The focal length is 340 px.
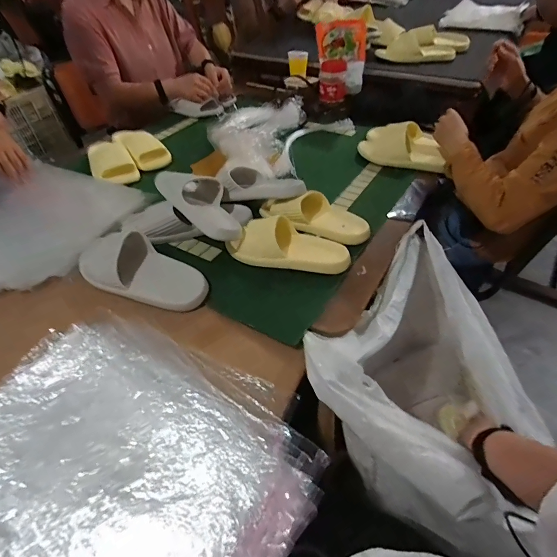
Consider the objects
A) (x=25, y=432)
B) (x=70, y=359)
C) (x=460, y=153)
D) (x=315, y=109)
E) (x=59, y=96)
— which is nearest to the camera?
(x=25, y=432)

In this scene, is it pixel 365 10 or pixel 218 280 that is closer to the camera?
pixel 218 280

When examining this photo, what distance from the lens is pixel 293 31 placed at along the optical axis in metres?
1.83

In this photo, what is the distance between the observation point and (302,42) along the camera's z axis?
185.0cm

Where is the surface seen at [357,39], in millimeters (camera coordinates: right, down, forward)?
(269, -816, 1167)

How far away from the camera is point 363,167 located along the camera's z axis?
94.7 centimetres

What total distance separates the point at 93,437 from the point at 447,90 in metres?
1.36

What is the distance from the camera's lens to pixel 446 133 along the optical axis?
875 millimetres

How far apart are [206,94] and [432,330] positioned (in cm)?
106.8

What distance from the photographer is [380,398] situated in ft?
1.66

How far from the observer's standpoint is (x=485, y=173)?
727mm

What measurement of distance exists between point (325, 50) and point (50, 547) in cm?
149.3

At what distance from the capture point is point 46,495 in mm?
389

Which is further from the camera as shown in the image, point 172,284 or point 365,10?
point 365,10

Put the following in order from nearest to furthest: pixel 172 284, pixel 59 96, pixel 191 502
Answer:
pixel 191 502, pixel 172 284, pixel 59 96

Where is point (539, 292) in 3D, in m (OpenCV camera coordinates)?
(1.162, 0.063, 1.521)

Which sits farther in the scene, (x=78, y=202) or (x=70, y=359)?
(x=78, y=202)

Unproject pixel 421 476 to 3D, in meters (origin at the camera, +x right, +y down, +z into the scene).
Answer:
(0.197, 0.273, 0.472)

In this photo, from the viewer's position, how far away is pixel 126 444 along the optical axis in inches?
16.57

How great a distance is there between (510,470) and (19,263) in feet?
2.93

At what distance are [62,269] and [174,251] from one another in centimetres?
22.7

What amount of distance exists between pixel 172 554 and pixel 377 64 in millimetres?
1491

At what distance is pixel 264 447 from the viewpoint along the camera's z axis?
0.42 m
